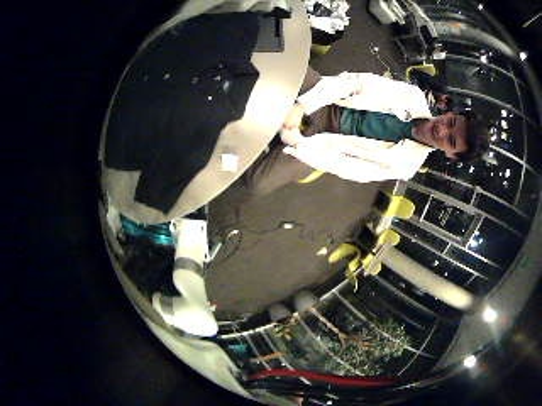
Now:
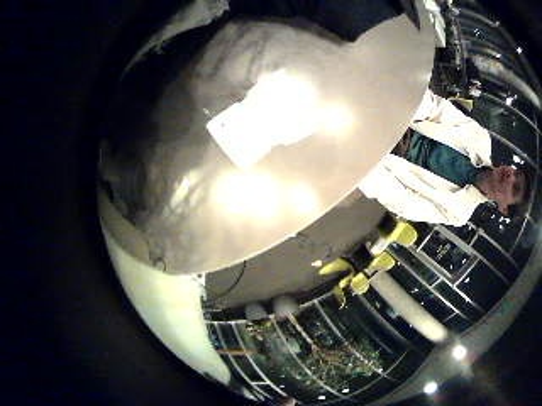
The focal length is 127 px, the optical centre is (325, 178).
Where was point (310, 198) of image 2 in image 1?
[238, 162]
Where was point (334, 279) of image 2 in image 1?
[345, 265]
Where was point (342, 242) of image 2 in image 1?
[343, 227]
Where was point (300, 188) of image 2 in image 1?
[232, 158]
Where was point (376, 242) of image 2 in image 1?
[379, 223]
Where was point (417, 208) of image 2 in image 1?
[360, 170]
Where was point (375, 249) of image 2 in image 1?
[379, 229]
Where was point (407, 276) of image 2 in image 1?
[417, 248]
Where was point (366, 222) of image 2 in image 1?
[361, 204]
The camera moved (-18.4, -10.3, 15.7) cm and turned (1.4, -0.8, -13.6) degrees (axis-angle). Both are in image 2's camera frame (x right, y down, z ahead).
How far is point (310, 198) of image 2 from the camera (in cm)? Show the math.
In image 1: (238, 162)
Lens distortion: too large to triangulate
Depth ~ 12.7 cm
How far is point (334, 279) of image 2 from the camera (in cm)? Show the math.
In image 1: (345, 265)
Lens distortion: too large to triangulate
Depth ~ 272.0 cm
